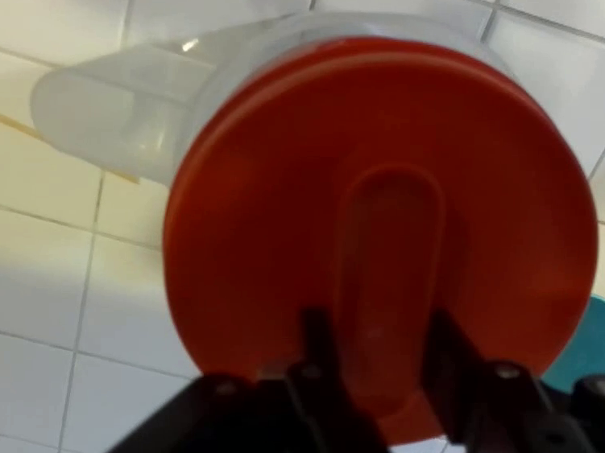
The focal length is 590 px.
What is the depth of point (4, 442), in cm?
54.0
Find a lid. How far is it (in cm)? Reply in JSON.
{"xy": [381, 202], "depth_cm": 14.1}
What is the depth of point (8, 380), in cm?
50.8
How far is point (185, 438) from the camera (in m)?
0.103
